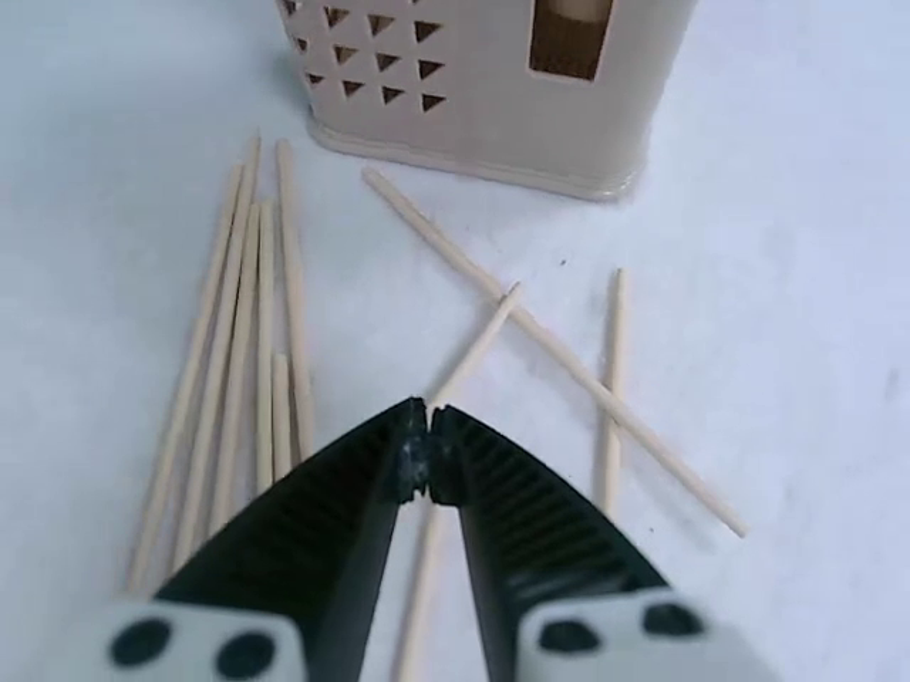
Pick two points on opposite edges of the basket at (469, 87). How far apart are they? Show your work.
Real span ≈ 13.4 cm
Opposite edges: (309, 100), (659, 100)
Apparent span = 659 − 309 = 350 px
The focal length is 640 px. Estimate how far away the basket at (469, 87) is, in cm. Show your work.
Depth = focal length × real span ÷ apparent span = 640 × 13.4 ÷ 350 = 24.5 cm
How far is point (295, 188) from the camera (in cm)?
28.1
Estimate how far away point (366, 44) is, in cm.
22.5
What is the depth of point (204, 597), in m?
0.081
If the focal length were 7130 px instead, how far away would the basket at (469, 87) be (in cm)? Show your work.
Depth = focal length × real span ÷ apparent span = 7130 × 13.4 ÷ 350 = 273.0 cm
